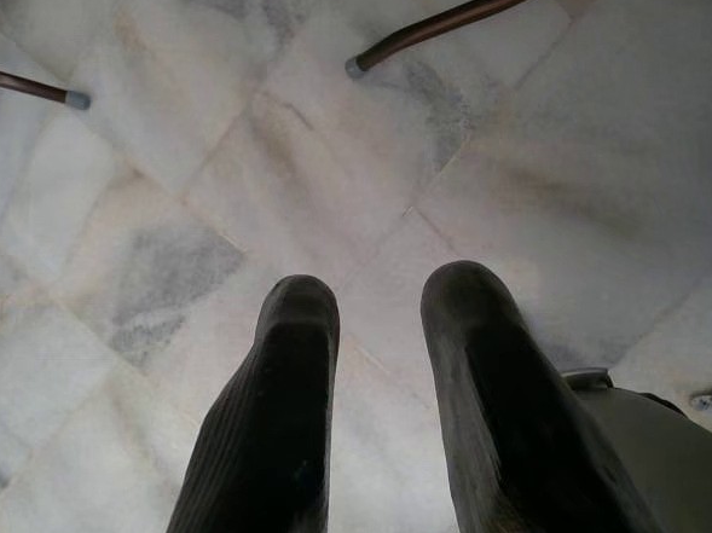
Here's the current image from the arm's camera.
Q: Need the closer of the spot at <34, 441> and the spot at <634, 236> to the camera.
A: That's the spot at <634, 236>.
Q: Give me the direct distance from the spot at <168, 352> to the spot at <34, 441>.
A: About 28.9 cm, straight-line.
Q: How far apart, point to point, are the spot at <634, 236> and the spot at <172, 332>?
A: Close to 62.3 cm.
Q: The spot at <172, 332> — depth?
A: The depth is 70.9 cm.
